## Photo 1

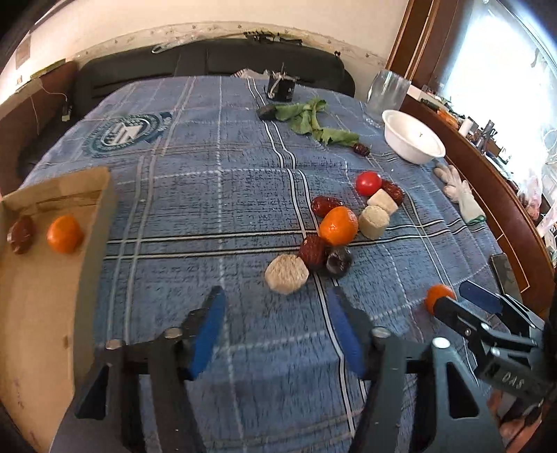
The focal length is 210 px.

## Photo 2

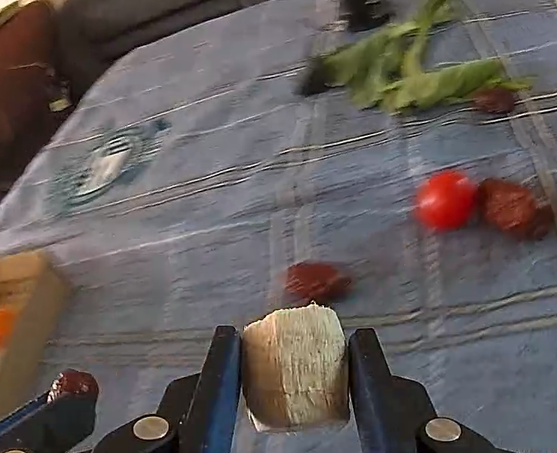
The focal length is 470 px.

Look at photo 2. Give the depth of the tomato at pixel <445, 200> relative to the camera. The tomato at pixel <445, 200> sits about 218 mm away.
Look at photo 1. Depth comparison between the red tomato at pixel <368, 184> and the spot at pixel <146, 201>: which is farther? The red tomato at pixel <368, 184> is further.
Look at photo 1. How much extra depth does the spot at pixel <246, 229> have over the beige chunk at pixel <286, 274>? About 35 mm further away.
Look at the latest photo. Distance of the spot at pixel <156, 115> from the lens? Somewhere near 495 mm.
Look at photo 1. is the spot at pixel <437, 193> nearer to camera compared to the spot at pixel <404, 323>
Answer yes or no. No
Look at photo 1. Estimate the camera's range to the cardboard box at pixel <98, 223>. The depth is 117 mm.
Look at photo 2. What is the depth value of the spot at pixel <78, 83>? The spot at pixel <78, 83> sits about 1573 mm away.
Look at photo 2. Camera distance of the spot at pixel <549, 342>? Approximately 169 mm.
